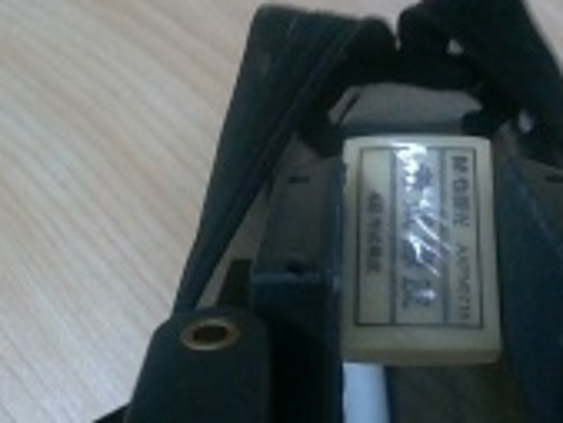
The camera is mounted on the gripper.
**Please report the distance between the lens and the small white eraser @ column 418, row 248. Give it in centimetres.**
About 9.8 centimetres.

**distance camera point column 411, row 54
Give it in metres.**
About 0.179 metres.

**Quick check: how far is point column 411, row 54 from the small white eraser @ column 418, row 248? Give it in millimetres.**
About 94 millimetres.

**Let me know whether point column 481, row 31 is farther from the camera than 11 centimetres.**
Yep.

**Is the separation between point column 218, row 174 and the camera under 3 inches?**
Nope.

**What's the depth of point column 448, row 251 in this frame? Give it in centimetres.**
About 9.7 centimetres.

